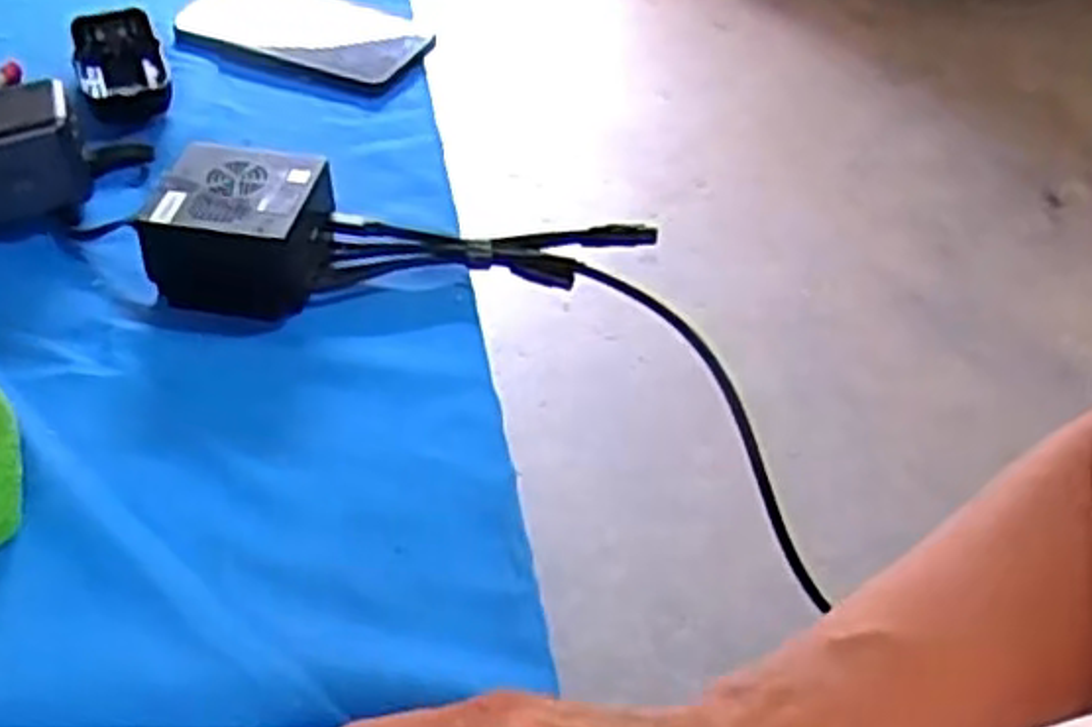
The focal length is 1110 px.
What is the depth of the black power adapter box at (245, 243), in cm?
54.8
